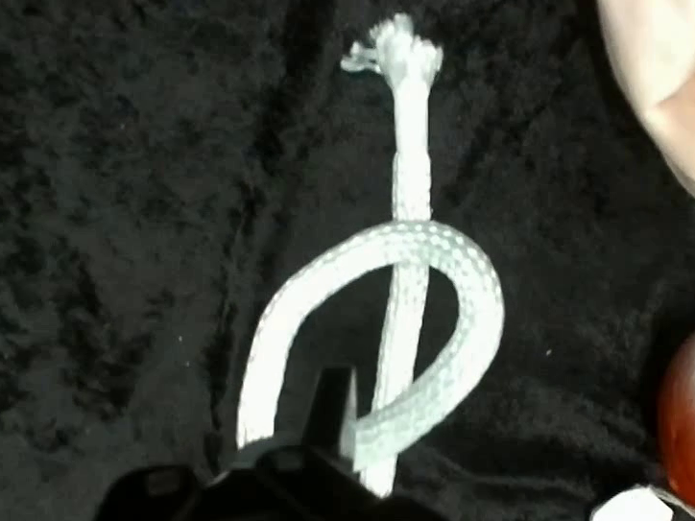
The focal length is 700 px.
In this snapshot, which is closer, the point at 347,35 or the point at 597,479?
the point at 347,35

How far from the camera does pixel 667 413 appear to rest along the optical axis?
0.238 metres

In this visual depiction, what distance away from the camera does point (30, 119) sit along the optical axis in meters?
0.247

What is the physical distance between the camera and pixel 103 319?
0.259 meters

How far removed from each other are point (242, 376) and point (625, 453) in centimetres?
15.5

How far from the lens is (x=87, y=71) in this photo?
0.802ft

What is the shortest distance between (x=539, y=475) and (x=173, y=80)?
0.662 ft

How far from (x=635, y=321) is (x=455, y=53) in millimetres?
122

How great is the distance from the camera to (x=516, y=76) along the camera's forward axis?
24.6 centimetres

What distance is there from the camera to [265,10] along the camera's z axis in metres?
0.241

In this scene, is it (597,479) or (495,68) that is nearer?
(495,68)

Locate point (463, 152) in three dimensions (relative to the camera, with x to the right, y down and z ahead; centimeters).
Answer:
(4.2, -3.9, 25.1)

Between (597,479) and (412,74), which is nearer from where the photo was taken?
(412,74)

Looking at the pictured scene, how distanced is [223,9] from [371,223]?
0.086 m

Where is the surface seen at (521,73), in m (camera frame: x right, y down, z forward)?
(0.061, -0.065, 0.245)

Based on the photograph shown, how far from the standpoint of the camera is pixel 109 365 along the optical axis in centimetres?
26.3

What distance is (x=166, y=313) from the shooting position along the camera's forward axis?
260 mm

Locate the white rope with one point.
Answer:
(400, 321)
